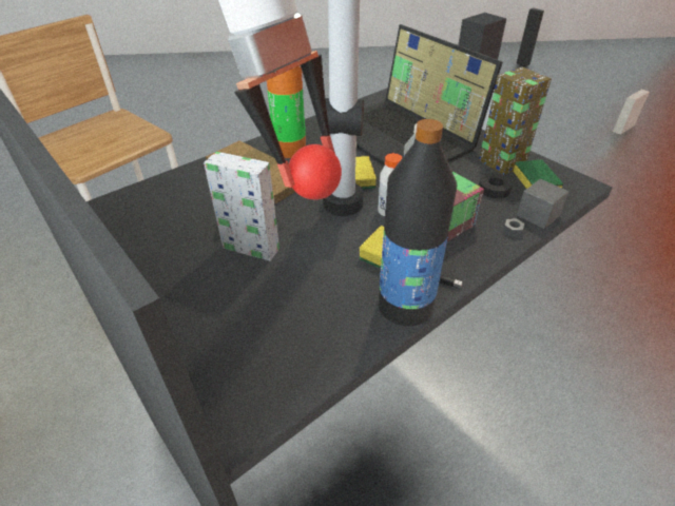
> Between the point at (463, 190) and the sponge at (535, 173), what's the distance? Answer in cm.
~24.4 cm
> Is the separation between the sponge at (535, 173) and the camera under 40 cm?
No
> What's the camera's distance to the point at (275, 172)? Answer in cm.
~101.0 cm
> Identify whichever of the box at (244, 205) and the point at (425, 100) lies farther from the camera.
The point at (425, 100)
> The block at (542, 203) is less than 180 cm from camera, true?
Yes
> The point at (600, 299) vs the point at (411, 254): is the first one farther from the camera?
Yes
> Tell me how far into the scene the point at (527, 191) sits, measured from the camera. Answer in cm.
~88.8 cm
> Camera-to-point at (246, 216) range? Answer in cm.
~78.6 cm
